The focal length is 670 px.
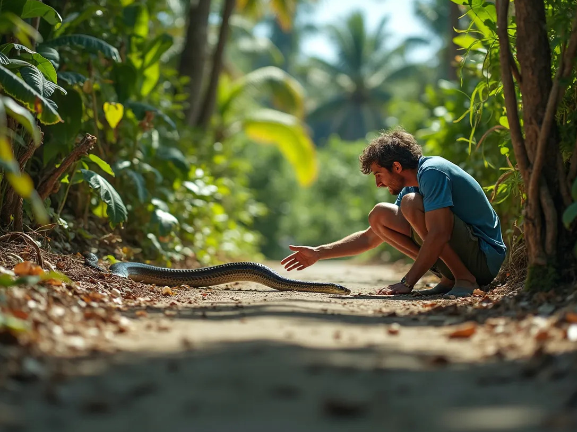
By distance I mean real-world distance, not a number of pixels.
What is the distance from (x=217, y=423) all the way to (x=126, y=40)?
614 cm

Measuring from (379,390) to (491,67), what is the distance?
134 inches

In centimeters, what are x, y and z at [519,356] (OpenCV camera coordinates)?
(91, 56, 264)

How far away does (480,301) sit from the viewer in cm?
423

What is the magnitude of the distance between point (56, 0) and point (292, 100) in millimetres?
14905

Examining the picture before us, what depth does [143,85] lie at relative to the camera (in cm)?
761

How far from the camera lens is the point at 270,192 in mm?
30906

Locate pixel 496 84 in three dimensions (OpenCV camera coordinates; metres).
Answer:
(1.59, -1.01, 5.10)

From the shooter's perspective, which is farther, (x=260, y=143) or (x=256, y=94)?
(x=260, y=143)

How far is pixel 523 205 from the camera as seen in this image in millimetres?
4585

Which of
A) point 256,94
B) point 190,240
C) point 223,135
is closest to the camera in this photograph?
point 190,240

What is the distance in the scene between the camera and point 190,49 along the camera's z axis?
40.4ft

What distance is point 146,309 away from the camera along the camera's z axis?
394cm

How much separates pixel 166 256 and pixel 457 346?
4.87 meters

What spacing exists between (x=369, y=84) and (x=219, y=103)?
116ft

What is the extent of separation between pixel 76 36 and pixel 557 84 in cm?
382

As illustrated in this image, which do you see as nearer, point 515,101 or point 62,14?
point 515,101

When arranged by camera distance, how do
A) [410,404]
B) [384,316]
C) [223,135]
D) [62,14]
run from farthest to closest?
1. [223,135]
2. [62,14]
3. [384,316]
4. [410,404]

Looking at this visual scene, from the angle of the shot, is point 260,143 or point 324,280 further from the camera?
point 260,143

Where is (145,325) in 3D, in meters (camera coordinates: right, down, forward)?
(-0.70, 0.54, 3.31)

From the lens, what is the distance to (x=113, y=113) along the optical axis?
21.5 feet

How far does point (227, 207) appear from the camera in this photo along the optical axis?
12.3m

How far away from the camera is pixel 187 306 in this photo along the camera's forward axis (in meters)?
4.21
